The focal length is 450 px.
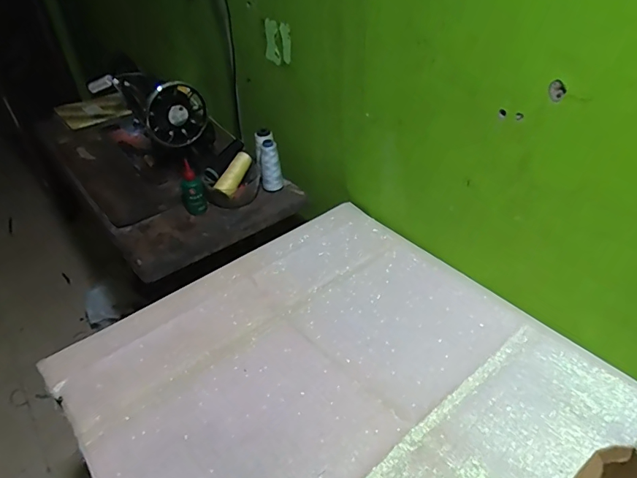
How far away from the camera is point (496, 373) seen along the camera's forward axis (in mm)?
614

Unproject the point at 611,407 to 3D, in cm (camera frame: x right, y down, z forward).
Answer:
(36.8, 21.2, 56.5)

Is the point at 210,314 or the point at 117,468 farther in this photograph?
the point at 210,314

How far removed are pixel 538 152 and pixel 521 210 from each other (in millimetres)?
91

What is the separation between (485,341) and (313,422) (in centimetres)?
27.7

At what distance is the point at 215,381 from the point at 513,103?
544 millimetres

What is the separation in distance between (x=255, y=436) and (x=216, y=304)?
0.238 meters

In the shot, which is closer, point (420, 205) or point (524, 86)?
point (524, 86)

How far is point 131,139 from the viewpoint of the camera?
1144 millimetres

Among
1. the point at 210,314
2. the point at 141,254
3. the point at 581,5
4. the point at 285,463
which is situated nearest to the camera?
the point at 581,5

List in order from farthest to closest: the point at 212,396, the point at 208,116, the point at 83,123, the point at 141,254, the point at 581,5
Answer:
the point at 83,123
the point at 208,116
the point at 141,254
the point at 212,396
the point at 581,5

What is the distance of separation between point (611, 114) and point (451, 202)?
26.4 cm

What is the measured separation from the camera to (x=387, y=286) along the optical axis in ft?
2.482

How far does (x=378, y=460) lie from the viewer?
1.760ft

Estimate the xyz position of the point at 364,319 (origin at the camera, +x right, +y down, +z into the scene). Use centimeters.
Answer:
(7.3, 12.6, 70.5)

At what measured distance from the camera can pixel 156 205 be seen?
98.7cm

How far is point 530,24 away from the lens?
1.690 feet

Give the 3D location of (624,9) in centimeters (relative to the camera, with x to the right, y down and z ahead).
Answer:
(30.1, -22.6, 44.2)

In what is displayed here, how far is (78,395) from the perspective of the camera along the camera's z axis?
61.9cm

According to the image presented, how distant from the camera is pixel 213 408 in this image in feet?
1.989

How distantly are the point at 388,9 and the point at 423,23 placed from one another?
6.2 cm

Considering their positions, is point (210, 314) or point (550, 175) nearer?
point (550, 175)

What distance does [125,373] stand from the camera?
645 mm
